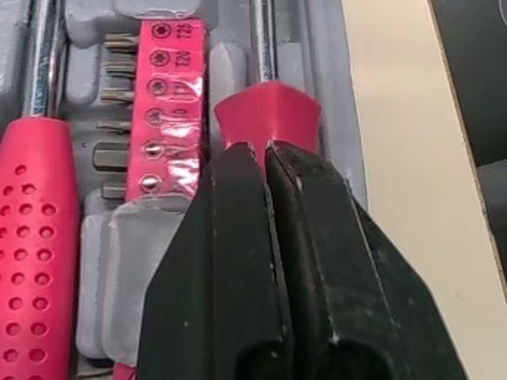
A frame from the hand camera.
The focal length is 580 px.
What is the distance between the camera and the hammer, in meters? Approximately 0.122 metres.
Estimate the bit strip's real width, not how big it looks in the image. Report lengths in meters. Around 0.017 metres, I'd say.
